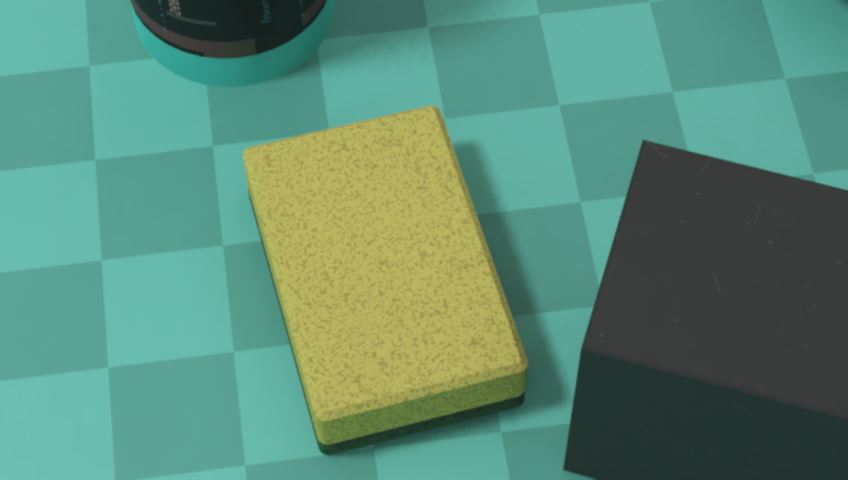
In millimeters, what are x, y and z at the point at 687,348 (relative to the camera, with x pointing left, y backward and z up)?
(-65, -462, -27)

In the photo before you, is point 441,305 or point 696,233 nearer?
point 696,233

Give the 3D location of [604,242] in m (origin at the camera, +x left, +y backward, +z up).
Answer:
(-0.054, -0.564, -0.001)

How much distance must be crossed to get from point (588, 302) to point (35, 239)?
0.17m

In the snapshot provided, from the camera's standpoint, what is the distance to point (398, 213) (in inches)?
21.25

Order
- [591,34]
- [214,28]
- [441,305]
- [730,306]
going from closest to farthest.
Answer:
[730,306] → [441,305] → [214,28] → [591,34]

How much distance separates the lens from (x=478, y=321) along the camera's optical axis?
0.52 metres

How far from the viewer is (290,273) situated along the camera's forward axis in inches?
20.85

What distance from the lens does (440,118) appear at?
55.8cm

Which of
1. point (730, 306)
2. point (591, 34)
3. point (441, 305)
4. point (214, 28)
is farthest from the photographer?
point (591, 34)

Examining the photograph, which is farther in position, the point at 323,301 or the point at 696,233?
the point at 323,301

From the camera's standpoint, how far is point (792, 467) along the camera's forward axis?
1.582 feet

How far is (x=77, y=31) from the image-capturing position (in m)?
0.60

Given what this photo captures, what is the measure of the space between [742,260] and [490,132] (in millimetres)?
131

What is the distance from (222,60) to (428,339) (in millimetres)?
122

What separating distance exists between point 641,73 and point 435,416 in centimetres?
14.1

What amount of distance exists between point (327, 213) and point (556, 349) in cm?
7.7

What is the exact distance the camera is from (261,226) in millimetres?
545

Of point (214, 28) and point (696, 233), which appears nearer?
point (696, 233)

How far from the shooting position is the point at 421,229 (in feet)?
1.76

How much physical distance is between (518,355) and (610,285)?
5.3 centimetres

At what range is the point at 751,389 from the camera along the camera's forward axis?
0.46 m

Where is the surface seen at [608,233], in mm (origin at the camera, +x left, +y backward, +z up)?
(-55, -565, 2)
